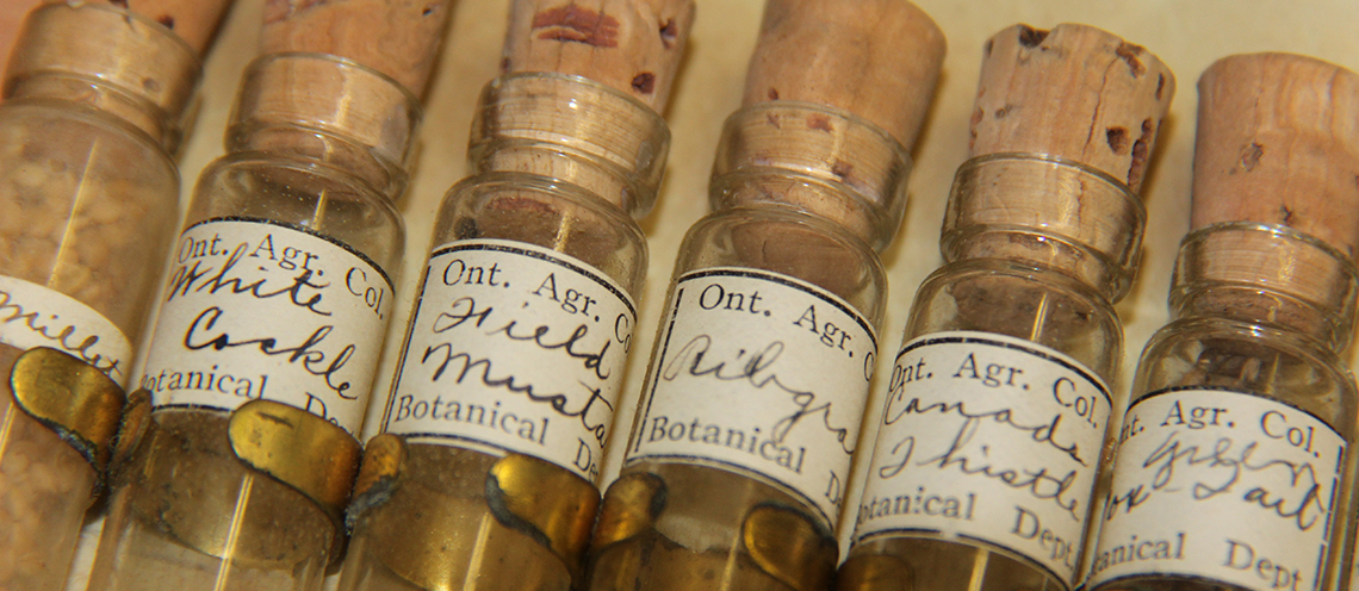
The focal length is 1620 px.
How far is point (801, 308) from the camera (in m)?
0.103
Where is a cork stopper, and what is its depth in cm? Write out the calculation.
Pixel: (1073, 98)
Edge pixels: (980, 85), (1165, 112)
Span in the image = sqrt((1165 - 980)**2 + (112 - 85)**2) = 187 px
True span ~ 1.3 cm
Depth = focal length * true span / span in the image = 1620 * 1.3 / 187 = 11.3 cm
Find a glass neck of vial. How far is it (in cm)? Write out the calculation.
Pixel: (571, 137)
Edge pixels: (477, 112), (665, 162)
Span in the image = sqrt((665 - 477)**2 + (162 - 112)**2) = 195 px
True span ~ 1.3 cm
Depth = focal length * true span / span in the image = 1620 * 1.3 / 195 = 10.8 cm
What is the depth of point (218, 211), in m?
0.109
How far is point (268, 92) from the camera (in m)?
0.110
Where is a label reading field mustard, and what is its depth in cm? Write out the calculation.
Pixel: (514, 355)
Edge pixels: (403, 352), (625, 360)
Span in the image = sqrt((625 - 403)**2 + (360 - 352)**2) = 222 px
True span ~ 1.4 cm
Depth = focal length * true span / span in the image = 1620 * 1.4 / 222 = 10.2 cm
